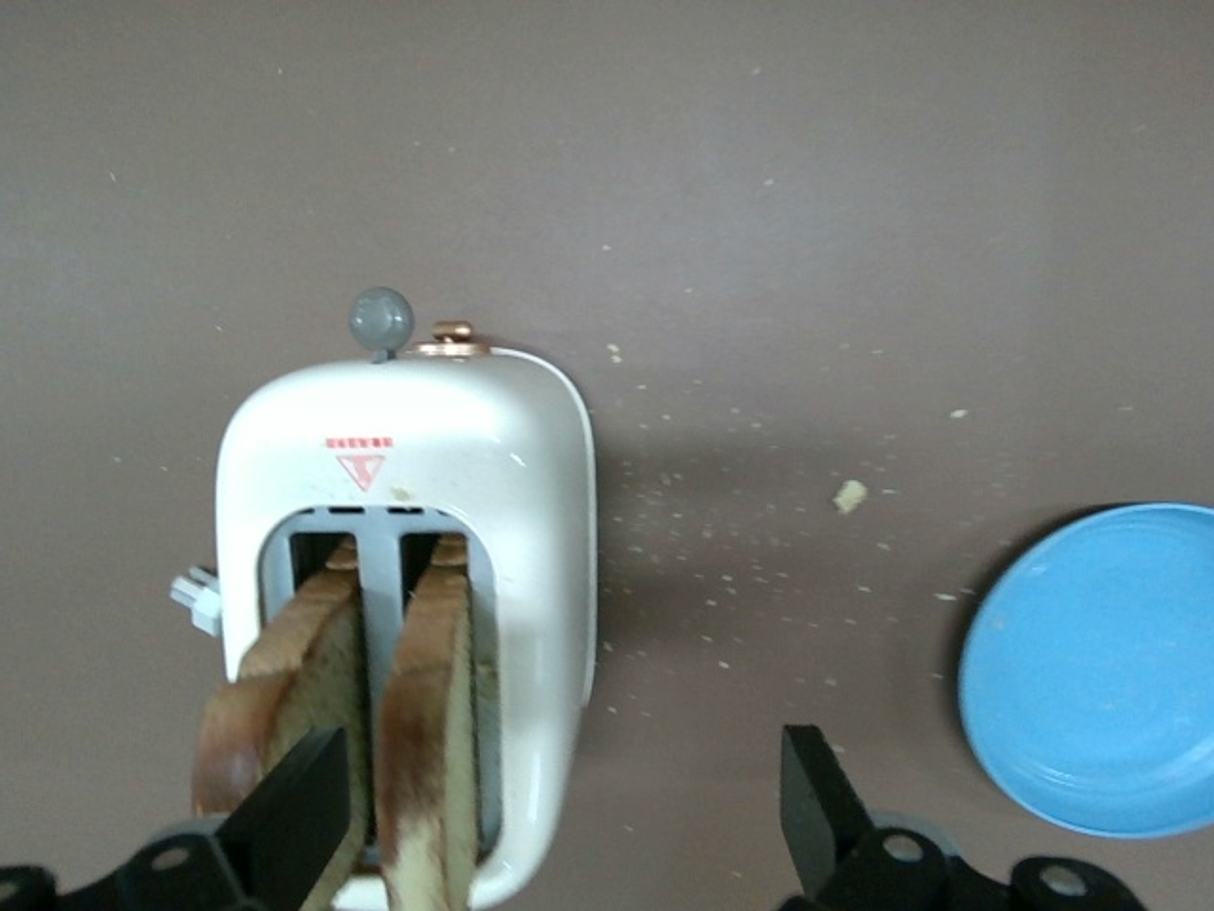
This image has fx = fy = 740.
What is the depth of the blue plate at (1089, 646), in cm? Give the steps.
True size ≈ 18.5 cm
Edges: (1086, 519), (1086, 832)
Apparent size = 832 - 519 = 313 px
Distance = focal length × true size / apparent size = 740 × 18.5 / 313 = 43.7 cm
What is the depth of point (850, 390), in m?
0.407
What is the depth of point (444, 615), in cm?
24.3
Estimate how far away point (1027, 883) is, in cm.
9.5
